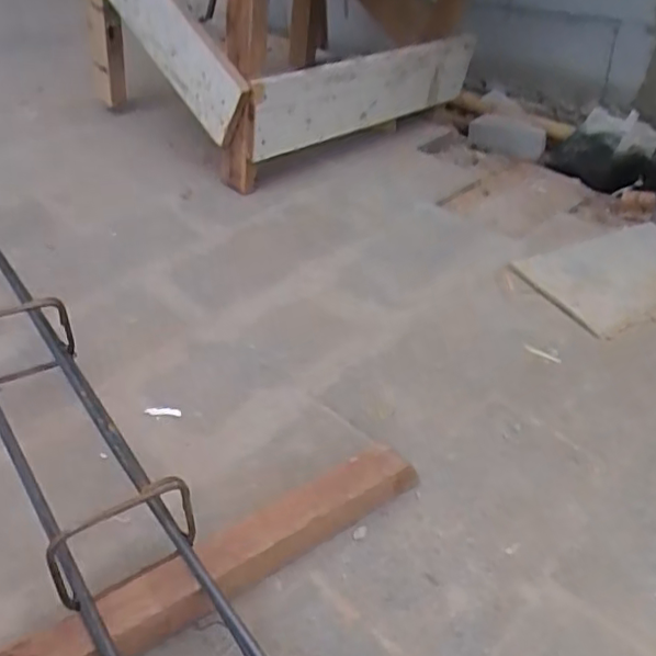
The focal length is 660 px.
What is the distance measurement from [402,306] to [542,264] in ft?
0.731

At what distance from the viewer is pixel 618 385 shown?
0.758 meters

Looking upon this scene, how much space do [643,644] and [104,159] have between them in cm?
101.3

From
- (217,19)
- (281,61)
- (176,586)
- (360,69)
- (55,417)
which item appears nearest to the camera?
(176,586)

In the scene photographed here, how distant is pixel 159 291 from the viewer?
2.789 ft

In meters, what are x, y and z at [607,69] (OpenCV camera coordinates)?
(0.715, -0.662, 1.688)

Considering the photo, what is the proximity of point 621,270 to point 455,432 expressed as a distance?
407mm

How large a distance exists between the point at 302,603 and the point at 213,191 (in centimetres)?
69.3

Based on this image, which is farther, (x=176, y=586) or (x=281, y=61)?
(x=281, y=61)

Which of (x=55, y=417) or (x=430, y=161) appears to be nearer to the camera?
(x=55, y=417)

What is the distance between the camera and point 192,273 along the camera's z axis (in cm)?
87.7

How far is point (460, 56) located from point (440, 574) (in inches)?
39.90

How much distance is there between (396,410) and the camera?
71.0 centimetres

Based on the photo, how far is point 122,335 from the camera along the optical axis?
775mm

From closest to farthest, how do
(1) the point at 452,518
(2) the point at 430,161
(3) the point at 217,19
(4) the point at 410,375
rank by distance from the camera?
(1) the point at 452,518
(4) the point at 410,375
(2) the point at 430,161
(3) the point at 217,19

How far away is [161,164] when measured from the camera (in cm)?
109.6

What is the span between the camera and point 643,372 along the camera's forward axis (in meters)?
0.774

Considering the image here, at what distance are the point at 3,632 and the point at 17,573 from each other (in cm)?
4.5

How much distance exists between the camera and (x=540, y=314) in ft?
2.786

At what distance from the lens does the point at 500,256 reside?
959mm

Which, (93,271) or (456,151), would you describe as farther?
(456,151)

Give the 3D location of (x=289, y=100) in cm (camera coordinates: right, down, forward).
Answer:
(-5.8, -34.0, 98.3)

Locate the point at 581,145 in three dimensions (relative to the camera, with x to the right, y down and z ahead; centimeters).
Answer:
(59.8, -43.0, 155.1)
